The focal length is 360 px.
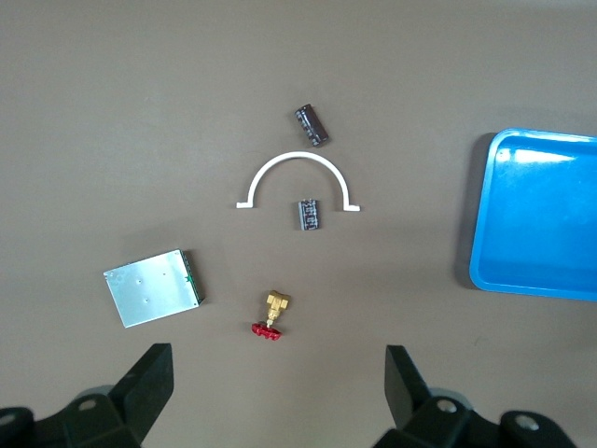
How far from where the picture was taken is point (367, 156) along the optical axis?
0.596m

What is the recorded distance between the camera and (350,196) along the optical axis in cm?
60.4

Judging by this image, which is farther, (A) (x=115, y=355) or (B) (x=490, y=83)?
(A) (x=115, y=355)

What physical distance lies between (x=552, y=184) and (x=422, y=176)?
223 millimetres

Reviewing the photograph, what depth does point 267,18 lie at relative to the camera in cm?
56.7

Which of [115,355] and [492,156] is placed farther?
[115,355]

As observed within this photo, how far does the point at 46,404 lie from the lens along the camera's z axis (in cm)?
64.2

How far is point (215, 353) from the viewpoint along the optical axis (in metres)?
0.635

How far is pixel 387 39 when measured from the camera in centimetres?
57.4

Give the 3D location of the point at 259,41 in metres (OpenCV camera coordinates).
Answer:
(-0.066, -0.296, 0.571)

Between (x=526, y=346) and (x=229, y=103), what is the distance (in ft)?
2.184

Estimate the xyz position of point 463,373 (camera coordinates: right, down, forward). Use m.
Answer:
(0.291, 0.262, 0.646)

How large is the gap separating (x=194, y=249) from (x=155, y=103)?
246 mm

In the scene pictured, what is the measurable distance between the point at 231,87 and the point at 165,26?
0.139m

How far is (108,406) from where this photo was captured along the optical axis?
0.104 meters

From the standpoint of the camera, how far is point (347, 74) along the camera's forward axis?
0.579 metres
